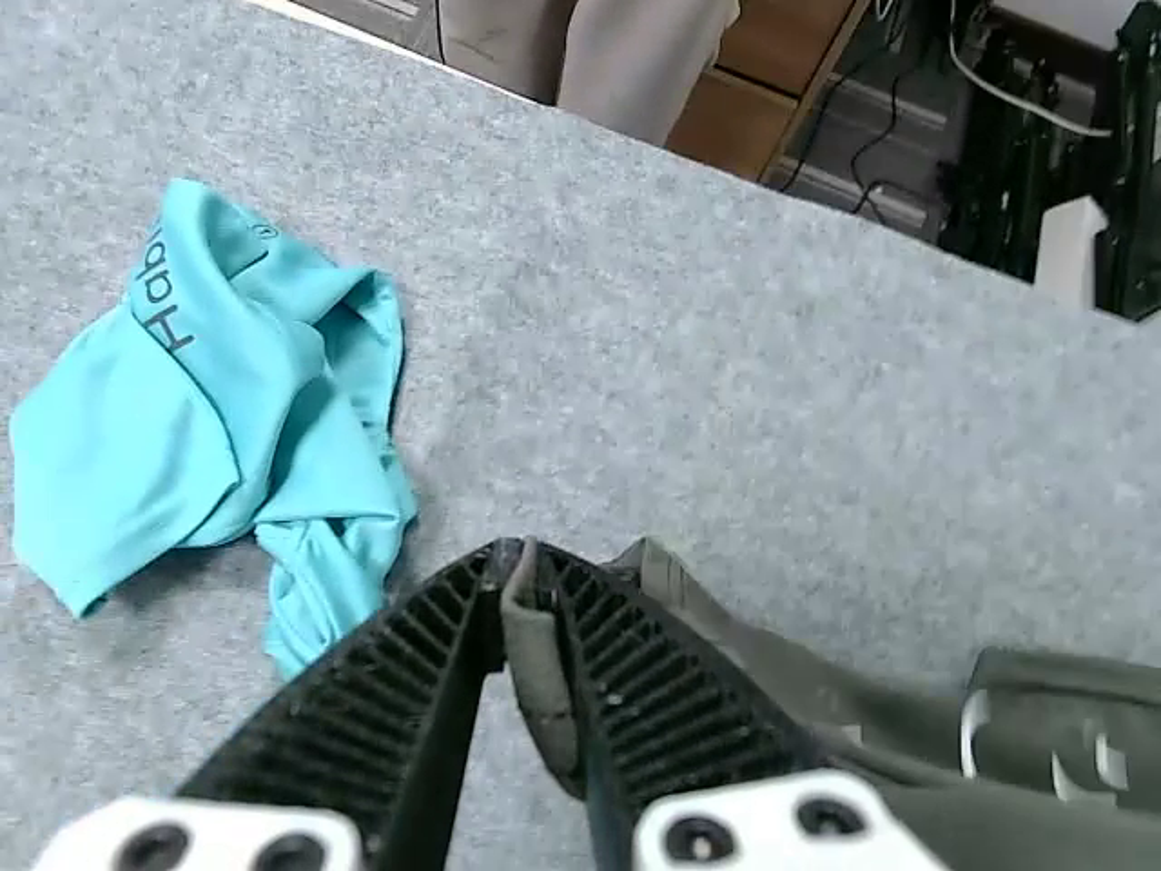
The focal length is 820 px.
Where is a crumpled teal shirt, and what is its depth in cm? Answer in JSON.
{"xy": [200, 438], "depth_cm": 35.5}
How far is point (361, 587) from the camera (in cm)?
34.9
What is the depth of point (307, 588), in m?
0.349
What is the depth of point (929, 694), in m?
0.362
